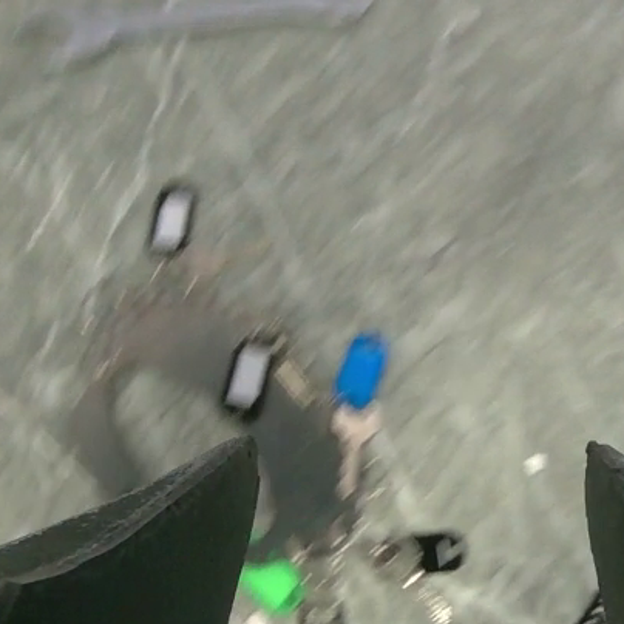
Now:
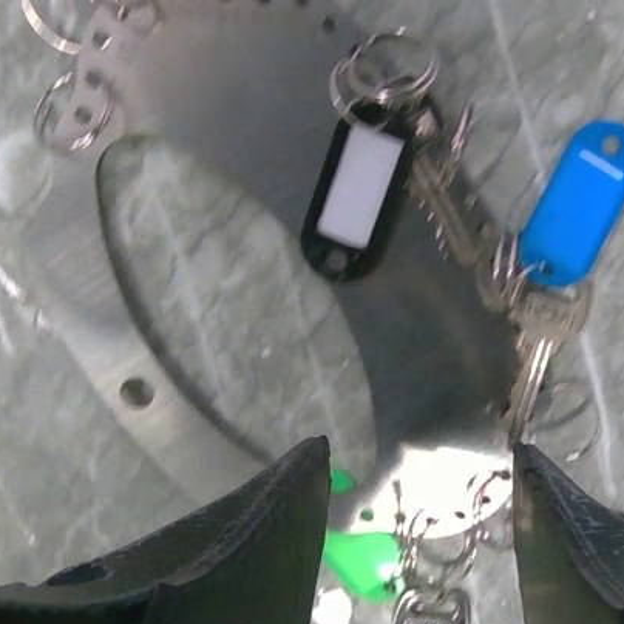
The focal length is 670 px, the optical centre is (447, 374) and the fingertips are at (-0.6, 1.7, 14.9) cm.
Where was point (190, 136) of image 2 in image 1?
[159, 363]
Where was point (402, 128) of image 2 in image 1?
[268, 344]
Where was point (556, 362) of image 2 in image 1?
[365, 452]
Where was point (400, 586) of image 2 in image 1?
[298, 599]
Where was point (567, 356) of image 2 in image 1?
[371, 448]
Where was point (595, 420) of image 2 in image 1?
[394, 480]
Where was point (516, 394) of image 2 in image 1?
[345, 468]
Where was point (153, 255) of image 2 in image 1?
[137, 425]
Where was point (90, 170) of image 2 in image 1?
[103, 385]
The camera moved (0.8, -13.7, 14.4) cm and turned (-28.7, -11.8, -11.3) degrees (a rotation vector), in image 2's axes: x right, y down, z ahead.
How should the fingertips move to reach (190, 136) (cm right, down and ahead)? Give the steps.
Match in image 1: (159, 363)
Lens distortion: small
Without the rotation = (159, 363) rotated by (28.7, 11.8, 11.3) degrees = (324, -44)
Disparity in y = -44 - 136 = -180 px
Pixels from centre = -44 - 374 = -418 px
Depth = (focal length * move down - pixels from centre * move ahead) / disparity = (670 * (-13.7) - (-418) * 14.4) / (-180) = (-9179 - (-6019.2)) / (-180) = -3159.8 / (-180) = 17.6 cm
Right of the camera = (x - centre x) * depth / focal length = (190 - 447) * 17.6 / 670 = -6.8 cm
Down from the camera = (y - centre y) * depth / focal length = (136 - 374) * 17.6 / 670 = -6.3 cm
From the fingertips = (right, down, depth) - fingertips = (-6.8, -6.3, 17.6) - (-0.6, 1.7, 14.9) = (-6.2, -8.0, 2.7) cm
Would the fingertips close on that exact spot? no
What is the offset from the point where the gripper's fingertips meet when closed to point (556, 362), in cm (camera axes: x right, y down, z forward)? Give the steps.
Match in image 1: (365, 452)
Lens distortion: small
Without the rotation = (365, 452) rotated by (28.7, 11.8, 11.3) degrees = (526, 99)
Disparity in y = 99 - 362 = -263 px
Pixels from centre = 99 - 374 = -275 px
Depth = (focal length * move down - pixels from centre * move ahead) / disparity = (670 * (-13.7) - (-275) * 14.4) / (-263) = (-9179 - (-3960)) / (-263) = -5219 / (-263) = 19.8 cm
Right of the camera = (x - centre x) * depth / focal length = (556 - 447) * 19.8 / 670 = 3.2 cm
Down from the camera = (y - centre y) * depth / focal length = (362 - 374) * 19.8 / 670 = -0.4 cm
From the fingertips = (right, down, depth) - fingertips = (3.2, -0.4, 19.8) - (-0.6, 1.7, 14.9) = (3.8, -2.1, 4.9) cm
Would the fingertips close on that exact spot? no
